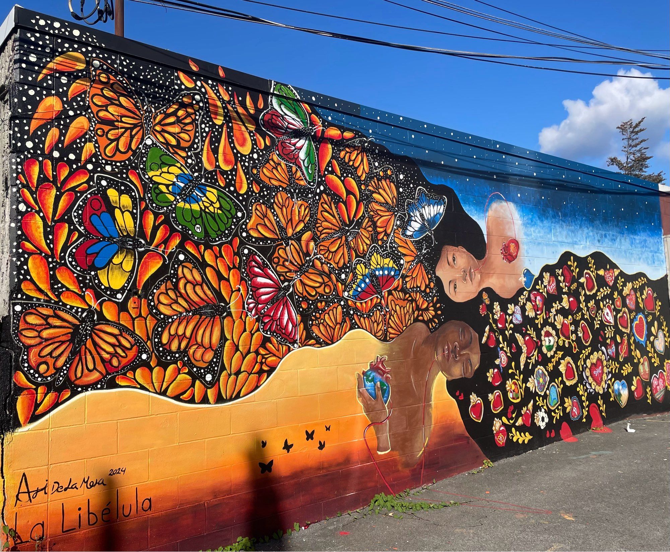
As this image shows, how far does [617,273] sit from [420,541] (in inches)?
256

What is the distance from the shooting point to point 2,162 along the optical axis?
12.8 ft

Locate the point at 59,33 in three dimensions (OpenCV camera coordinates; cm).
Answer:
(-203, -179, 408)

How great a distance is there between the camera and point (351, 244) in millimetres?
5770

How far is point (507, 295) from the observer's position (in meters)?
7.42

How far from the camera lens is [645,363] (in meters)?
9.38

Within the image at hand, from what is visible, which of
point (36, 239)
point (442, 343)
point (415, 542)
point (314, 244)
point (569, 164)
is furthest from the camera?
point (569, 164)

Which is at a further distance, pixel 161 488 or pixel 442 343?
pixel 442 343

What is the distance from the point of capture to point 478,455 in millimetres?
6770

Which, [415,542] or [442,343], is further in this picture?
[442,343]

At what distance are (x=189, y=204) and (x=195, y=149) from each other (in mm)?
498

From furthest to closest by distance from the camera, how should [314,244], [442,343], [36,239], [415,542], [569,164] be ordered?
[569,164] → [442,343] → [314,244] → [415,542] → [36,239]

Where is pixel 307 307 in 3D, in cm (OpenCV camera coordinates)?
(-26, 30, 530)

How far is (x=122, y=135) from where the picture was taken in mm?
4320

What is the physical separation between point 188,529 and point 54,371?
1631 millimetres

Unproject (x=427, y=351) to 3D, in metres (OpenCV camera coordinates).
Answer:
(1.06, 0.87, 6.35)

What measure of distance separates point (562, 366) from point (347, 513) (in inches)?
168

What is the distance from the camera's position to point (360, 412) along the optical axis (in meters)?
5.63

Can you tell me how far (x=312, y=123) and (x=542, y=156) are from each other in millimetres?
4223

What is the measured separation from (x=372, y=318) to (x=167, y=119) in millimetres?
2805

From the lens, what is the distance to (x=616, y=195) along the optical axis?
9.41 m

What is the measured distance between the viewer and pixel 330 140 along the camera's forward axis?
5723mm
